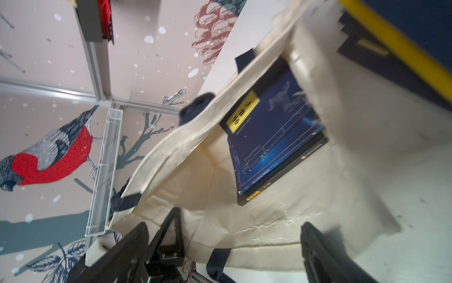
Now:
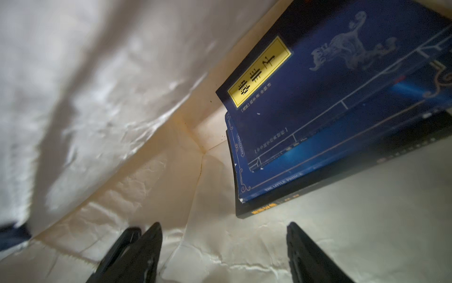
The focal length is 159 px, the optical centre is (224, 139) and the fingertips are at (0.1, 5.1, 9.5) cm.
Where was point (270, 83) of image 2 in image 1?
[250, 117]
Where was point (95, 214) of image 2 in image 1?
[155, 201]
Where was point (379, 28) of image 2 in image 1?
[294, 91]
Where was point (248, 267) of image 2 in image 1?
[244, 230]
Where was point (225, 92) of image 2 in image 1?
[225, 123]
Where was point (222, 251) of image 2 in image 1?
[229, 226]
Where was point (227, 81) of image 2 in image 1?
[226, 116]
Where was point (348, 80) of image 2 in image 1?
[283, 117]
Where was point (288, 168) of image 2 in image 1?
[262, 167]
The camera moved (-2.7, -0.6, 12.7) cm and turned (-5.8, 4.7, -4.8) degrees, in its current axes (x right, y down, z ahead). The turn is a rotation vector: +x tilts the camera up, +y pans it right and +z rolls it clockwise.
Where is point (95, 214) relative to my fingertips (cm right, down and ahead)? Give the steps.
Match in image 1: (155, 201)
Lens distortion: small
With the camera's turn undone = (155, 201) rotated by (5.8, -4.7, 4.8) degrees = (137, 179)
Parallax in x = 137 - 95 = 42 px
Pixels from centre = 137 - 224 = -87 px
Depth = (focal length * move right - pixels from centre * move ahead) / parallax = (159 * (-2.7) - (-87) * 12.7) / 42 = (-429.3 - (-1104.9)) / 42 = 675.6 / 42 = 16.1 cm
Right of the camera ≈ -13.2 cm
Down from the camera ≈ 7.1 cm
Offset = (right, down, depth) - fingertips = (-13.2, 7.1, 16.1) - (0.1, 5.1, 9.5) = (-13.3, 2.0, 6.6) cm
Between the fingers? no
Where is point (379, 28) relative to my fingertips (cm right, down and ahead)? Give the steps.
Match in image 1: (294, 91)
Lens distortion: small
With the camera's turn undone = (294, 91) rotated by (5.8, -4.7, 4.8) degrees = (285, 80)
Parallax in x = 285 - 379 = -94 px
Pixels from centre = 285 - 224 = 61 px
Depth = (focal length * move right - pixels from centre * move ahead) / parallax = (159 * (-2.7) - 61 * 12.7) / (-94) = (-429.3 - 774.7) / (-94) = -1204 / (-94) = 12.8 cm
Right of the camera ≈ 12.5 cm
Down from the camera ≈ -8.4 cm
Offset = (right, down, depth) - fingertips = (12.5, -8.4, 12.8) - (0.1, 5.1, 9.5) = (12.4, -13.5, 3.3) cm
Between the fingers? no
